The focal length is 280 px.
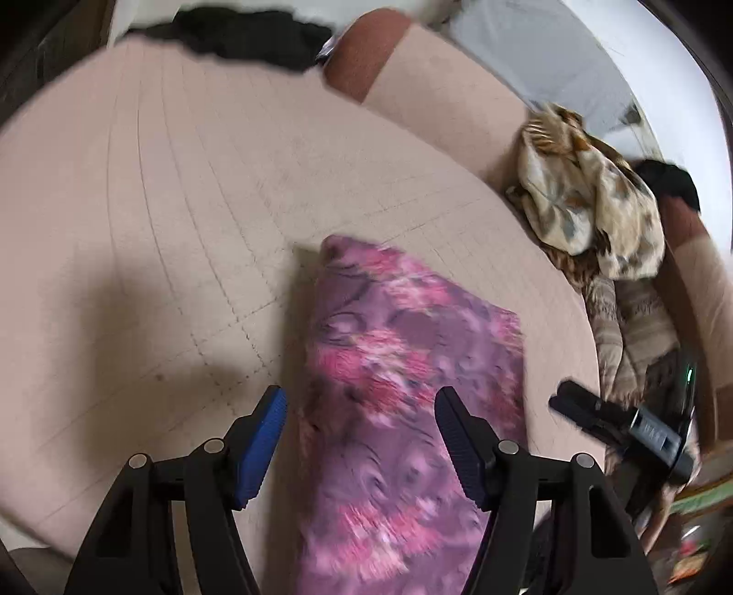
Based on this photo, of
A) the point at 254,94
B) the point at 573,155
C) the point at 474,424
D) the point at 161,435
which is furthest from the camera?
the point at 573,155

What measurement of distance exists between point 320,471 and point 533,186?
1.996 feet

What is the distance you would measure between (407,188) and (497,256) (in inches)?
7.01

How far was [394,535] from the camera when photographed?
12.4 cm

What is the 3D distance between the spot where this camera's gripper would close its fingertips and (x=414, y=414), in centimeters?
4.7

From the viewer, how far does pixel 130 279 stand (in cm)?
14.4

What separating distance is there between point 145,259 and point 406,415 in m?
0.20

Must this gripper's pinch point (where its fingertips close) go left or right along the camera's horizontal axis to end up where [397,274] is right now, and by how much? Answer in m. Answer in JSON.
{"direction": "right", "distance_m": 0.025}

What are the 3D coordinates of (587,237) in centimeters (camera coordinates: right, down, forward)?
(49.4, -16.3, 45.6)

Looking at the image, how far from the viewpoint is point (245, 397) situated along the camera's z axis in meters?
0.16

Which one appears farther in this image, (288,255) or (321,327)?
(288,255)

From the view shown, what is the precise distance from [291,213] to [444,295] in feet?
0.49

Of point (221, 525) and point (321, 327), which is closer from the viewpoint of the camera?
point (221, 525)

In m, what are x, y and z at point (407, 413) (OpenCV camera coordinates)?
(0.026, 0.057, 0.152)

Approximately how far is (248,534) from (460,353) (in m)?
0.19

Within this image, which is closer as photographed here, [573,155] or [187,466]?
[187,466]

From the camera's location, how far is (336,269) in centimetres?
18.1

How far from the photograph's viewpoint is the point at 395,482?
5.25 inches

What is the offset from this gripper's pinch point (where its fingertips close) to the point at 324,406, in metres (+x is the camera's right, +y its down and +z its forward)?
(-0.019, 0.014, 0.010)

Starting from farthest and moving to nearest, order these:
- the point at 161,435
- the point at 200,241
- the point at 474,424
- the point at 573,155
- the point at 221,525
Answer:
the point at 573,155
the point at 200,241
the point at 161,435
the point at 474,424
the point at 221,525

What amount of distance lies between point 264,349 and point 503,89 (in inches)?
27.24

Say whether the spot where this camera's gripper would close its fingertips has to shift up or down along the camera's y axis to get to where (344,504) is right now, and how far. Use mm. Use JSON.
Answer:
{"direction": "down", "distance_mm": 60}

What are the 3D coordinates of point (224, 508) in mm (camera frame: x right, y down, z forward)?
(-32, 46, 49)

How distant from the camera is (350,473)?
0.404ft

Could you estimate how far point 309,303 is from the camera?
8.25 inches

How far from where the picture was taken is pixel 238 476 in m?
0.06

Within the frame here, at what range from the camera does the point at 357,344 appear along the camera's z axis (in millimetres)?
155
